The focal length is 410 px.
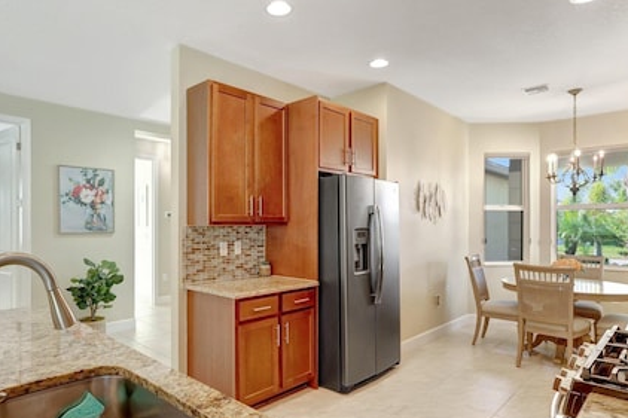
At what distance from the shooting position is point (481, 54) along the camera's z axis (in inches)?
142

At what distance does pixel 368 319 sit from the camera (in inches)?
132

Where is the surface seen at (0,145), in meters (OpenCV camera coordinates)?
(-3.53, -0.71, 4.35)

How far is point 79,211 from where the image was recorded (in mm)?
4522

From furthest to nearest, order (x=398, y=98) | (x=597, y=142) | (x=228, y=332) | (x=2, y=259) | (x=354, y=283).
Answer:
(x=597, y=142)
(x=398, y=98)
(x=354, y=283)
(x=228, y=332)
(x=2, y=259)

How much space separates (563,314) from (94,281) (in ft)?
15.1

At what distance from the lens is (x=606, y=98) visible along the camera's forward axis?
492 centimetres

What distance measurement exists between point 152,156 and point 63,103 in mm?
2116

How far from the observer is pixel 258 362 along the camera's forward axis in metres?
2.79

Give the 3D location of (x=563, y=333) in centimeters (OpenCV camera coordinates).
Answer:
(216, 110, 368)

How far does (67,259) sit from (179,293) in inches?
89.5

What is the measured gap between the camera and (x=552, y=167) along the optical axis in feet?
15.6

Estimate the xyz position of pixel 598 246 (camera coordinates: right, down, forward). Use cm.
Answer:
(365, 50, 556)

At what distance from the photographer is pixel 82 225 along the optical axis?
15.0 feet

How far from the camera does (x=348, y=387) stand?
10.3 ft

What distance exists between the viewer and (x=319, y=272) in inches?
130

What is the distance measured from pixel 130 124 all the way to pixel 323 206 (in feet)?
10.6

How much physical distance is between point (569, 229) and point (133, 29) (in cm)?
571

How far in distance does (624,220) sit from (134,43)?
19.4 feet

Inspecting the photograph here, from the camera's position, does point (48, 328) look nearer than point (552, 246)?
Yes

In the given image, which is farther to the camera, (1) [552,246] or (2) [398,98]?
(1) [552,246]

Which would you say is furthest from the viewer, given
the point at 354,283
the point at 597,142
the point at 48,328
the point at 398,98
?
the point at 597,142

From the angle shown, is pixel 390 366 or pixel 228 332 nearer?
pixel 228 332
